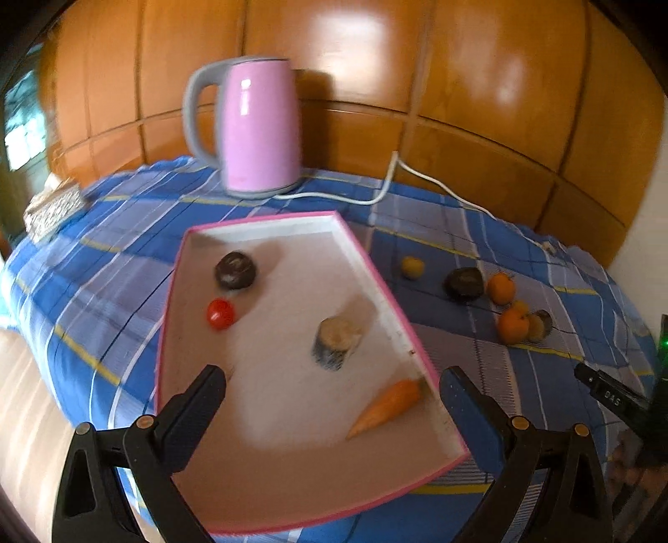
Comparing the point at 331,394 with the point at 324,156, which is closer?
the point at 331,394

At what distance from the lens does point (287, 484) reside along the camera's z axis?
12.7cm

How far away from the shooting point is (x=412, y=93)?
382mm

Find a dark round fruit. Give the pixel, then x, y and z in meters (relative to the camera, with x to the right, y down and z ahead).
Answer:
[234, 270], at (-0.092, -0.019, 0.230)

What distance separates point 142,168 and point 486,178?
37.45 inches

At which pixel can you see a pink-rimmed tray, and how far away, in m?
[401, 326], 0.199 m

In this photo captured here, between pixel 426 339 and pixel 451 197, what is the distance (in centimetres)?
37.0

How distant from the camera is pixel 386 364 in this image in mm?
199

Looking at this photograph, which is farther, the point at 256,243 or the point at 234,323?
the point at 256,243

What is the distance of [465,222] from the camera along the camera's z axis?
1.376ft

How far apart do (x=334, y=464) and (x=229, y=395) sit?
89mm

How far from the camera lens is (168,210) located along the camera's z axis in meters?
0.368

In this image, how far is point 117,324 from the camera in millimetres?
194

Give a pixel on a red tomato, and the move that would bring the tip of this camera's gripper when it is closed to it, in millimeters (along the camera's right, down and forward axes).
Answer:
[221, 313], offset (-91, -16, 67)

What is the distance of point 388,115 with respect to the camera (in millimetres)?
429

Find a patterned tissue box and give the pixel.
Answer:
[51, 209]

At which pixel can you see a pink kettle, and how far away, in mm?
(254,125), 315 mm

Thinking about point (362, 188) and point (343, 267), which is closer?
point (343, 267)

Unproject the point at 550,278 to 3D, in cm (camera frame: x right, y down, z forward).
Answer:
(39.6, -2.2, 33.9)

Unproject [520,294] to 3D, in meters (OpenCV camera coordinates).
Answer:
(0.275, 0.005, 0.300)

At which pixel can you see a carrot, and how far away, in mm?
(386,407), 156 mm

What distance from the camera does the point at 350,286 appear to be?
0.855 feet

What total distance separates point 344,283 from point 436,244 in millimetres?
181
